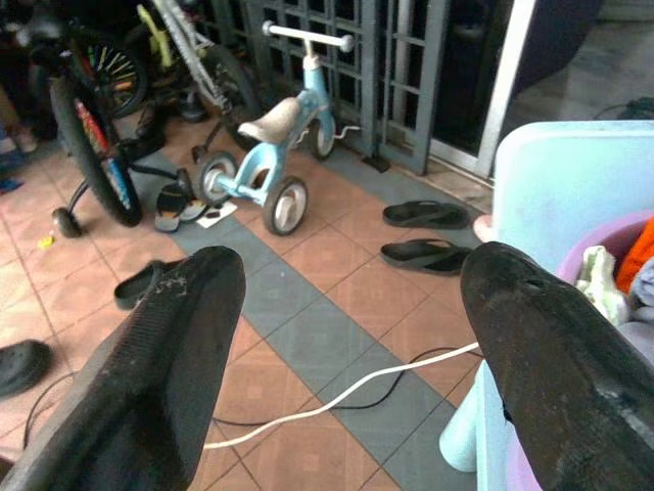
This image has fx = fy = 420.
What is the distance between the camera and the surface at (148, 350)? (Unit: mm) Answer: Roughly 61 mm.
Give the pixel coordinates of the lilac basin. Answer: (598, 240)
